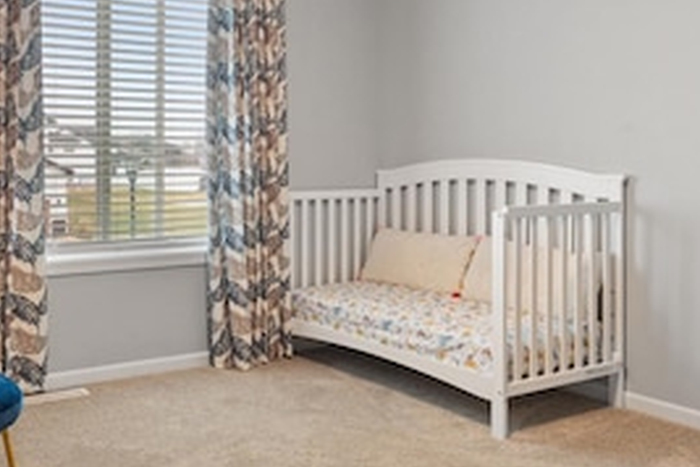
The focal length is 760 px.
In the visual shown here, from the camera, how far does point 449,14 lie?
4.27 meters

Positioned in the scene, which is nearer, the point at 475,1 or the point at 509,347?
the point at 509,347

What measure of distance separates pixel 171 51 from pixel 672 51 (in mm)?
2208

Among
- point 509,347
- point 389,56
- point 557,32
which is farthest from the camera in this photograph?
point 389,56

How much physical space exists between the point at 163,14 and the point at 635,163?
2.26 meters

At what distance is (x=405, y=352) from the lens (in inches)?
136

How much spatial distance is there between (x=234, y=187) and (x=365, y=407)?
1.23 m

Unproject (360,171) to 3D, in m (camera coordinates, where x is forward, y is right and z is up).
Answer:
(4.60, 0.03, 0.37)

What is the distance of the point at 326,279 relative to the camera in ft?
14.3

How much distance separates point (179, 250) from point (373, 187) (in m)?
1.37

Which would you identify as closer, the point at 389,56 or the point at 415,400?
the point at 415,400

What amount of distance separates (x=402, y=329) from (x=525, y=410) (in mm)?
636

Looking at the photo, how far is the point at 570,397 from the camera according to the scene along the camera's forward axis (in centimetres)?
386

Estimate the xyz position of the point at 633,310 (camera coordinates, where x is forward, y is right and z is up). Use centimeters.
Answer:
(372, 116, -31)

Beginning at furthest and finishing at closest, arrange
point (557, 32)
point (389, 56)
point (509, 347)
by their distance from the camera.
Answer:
point (389, 56) > point (557, 32) > point (509, 347)

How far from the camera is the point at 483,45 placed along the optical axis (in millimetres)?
4132

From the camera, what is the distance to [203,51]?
387 cm

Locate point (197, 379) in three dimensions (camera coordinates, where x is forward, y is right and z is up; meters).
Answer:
(3.69, -0.76, -0.71)

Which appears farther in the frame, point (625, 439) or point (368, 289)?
point (368, 289)

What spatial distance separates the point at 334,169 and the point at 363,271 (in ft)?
1.98

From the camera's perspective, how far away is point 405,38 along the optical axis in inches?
176

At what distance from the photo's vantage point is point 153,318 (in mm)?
3727

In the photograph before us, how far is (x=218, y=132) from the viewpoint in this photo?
3.85 meters
